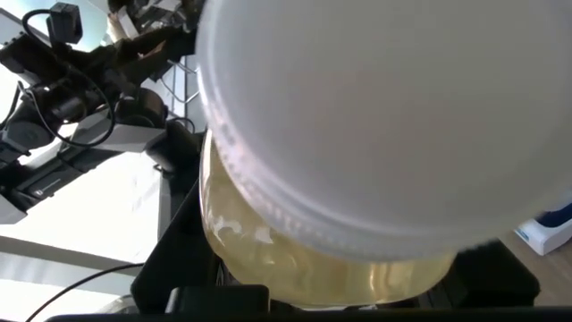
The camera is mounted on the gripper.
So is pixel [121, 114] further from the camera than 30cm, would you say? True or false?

True.

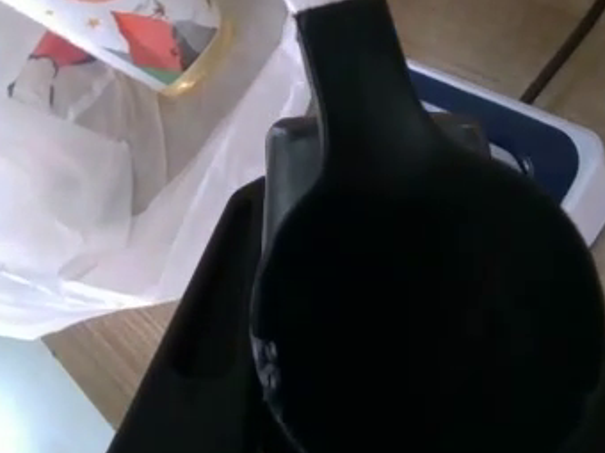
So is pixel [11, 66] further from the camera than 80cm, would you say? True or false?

False.

